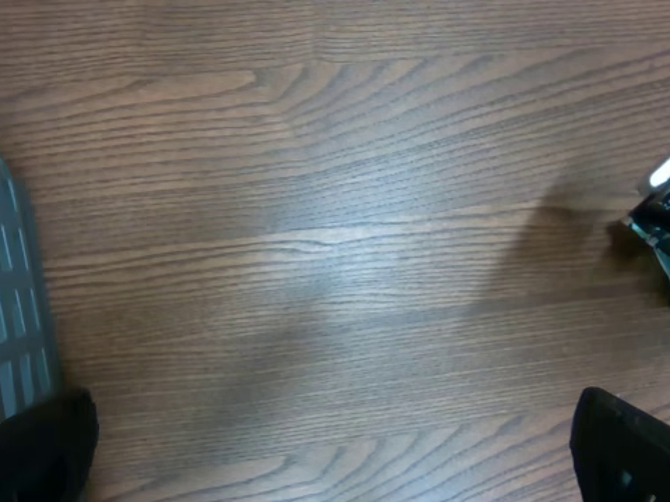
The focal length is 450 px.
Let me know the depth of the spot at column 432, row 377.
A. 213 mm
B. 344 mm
B.
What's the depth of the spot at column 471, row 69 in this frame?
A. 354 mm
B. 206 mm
A.
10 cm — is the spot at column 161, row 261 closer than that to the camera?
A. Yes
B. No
B.
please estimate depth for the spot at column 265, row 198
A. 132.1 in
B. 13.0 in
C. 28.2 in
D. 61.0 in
B.
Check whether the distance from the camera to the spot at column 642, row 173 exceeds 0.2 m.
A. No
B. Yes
B.
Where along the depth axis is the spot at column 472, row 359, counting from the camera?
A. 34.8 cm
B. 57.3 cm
A.
